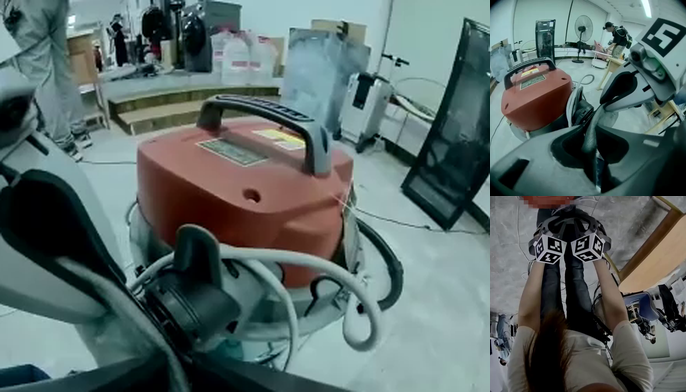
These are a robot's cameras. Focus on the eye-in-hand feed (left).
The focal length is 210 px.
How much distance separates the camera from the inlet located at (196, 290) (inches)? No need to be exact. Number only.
5

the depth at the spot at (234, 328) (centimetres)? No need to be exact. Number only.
15

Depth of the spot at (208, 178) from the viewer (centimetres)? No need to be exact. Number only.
15

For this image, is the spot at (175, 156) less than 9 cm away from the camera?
no

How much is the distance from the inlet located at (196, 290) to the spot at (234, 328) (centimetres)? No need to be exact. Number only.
6

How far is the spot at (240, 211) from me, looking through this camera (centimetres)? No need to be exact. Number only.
13

